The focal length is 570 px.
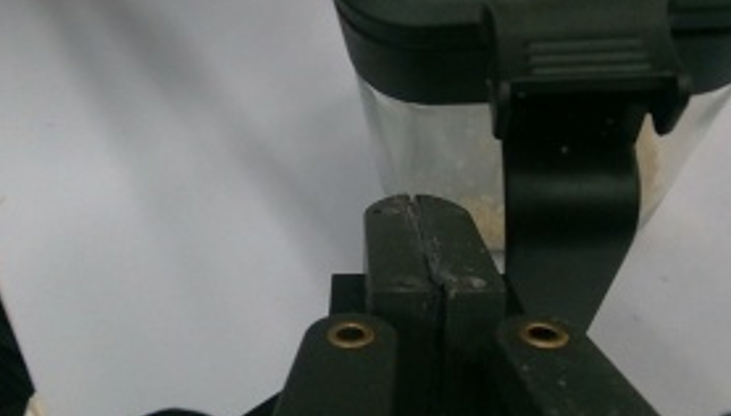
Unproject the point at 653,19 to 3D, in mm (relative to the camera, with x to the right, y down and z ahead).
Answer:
(38, -25, 75)

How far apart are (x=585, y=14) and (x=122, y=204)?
153 mm

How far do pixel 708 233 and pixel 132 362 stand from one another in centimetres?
15.8

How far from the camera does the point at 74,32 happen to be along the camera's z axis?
22.7 cm

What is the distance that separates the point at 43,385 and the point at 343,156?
10.8cm

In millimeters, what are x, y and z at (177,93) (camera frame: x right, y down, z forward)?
(-66, -40, 202)

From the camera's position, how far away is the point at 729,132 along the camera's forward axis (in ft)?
0.523

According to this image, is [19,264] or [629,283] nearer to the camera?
[629,283]

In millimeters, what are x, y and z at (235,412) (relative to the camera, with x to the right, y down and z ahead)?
(-33, 52, 146)

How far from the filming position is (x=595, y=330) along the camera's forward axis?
0.140 meters

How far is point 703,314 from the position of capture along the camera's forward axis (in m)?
0.137

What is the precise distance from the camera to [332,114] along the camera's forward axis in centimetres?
18.6

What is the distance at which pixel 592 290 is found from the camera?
86mm

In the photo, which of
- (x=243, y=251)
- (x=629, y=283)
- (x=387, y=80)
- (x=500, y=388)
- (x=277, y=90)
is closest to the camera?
(x=500, y=388)

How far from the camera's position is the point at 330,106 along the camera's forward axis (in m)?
0.187

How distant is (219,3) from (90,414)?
0.495 feet

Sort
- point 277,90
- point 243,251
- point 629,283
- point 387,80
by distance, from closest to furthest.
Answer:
1. point 387,80
2. point 629,283
3. point 243,251
4. point 277,90

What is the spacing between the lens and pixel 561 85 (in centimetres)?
7.4

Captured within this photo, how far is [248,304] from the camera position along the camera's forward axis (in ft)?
0.525

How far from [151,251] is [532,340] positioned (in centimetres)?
13.6

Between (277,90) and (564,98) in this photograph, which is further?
(277,90)

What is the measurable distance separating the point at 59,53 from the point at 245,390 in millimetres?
157

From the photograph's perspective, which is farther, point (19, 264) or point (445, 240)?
point (19, 264)
